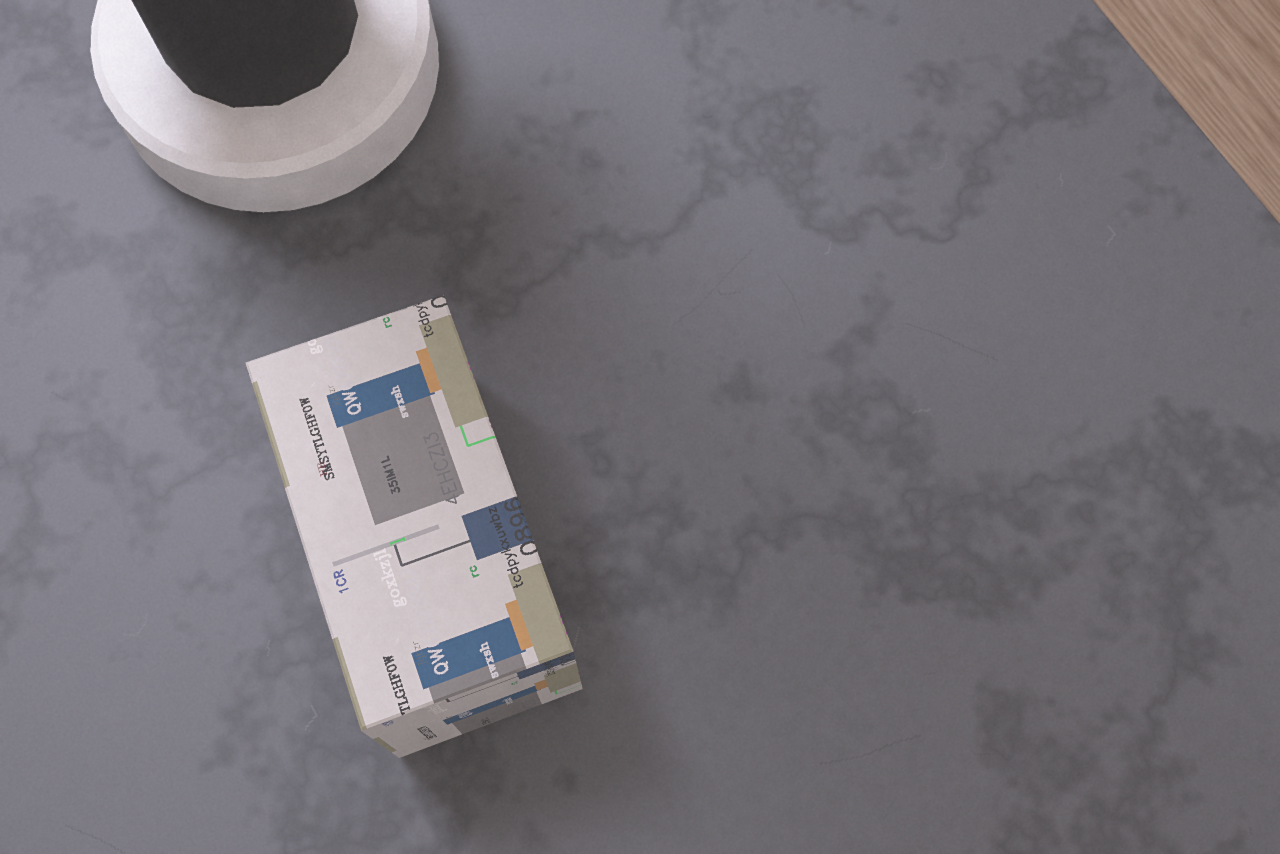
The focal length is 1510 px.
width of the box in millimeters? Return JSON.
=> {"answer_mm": 65}
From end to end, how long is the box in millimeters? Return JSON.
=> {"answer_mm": 137}
